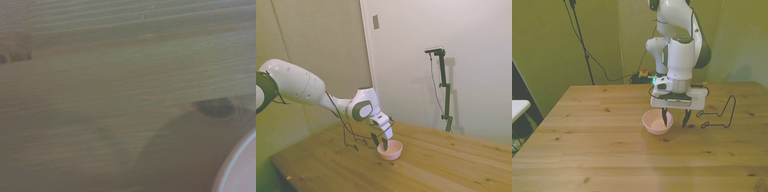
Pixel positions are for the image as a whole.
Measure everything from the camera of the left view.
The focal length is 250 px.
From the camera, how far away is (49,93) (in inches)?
6.73

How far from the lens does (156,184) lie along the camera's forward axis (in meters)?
0.160

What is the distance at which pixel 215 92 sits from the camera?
0.172 meters

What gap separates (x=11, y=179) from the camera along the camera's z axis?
160 mm

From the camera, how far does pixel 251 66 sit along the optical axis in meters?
0.176

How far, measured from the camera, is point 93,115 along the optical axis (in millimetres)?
168

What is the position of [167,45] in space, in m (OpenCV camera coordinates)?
(0.029, -0.038, 0.178)

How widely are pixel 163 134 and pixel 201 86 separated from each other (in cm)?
4.3

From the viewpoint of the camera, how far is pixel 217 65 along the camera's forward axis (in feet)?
0.576

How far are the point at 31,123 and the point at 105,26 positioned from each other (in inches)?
3.38

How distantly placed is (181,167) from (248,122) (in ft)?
0.182

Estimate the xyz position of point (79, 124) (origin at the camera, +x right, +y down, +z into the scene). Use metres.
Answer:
(-0.032, 0.019, 0.167)

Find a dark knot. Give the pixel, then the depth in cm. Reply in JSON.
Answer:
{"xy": [214, 107], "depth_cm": 17.0}

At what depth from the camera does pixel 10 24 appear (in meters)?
0.181

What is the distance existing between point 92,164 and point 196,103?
8.1 cm
